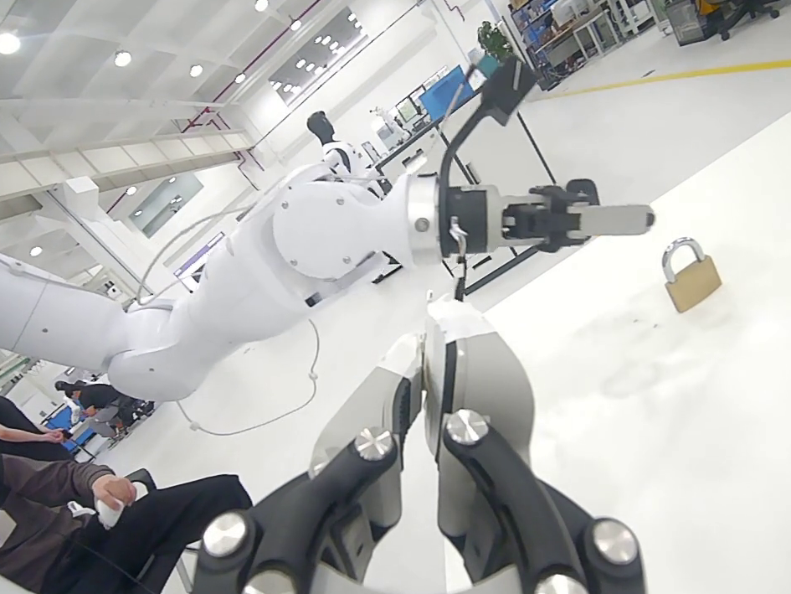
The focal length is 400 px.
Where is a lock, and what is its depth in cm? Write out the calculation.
Location: (696, 281)
Endpoints: (666, 282), (712, 259)
Span in the image = √((712 - 666)² + (282 - 259)²) = 51 px
Actual span ≈ 4.3 cm
Distance from the camera = focal length · actual span / span in the image = 400 · 4.3 / 51 = 33.7 cm
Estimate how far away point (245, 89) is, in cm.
616.9
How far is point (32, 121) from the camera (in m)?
4.156
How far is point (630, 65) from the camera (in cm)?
417.3
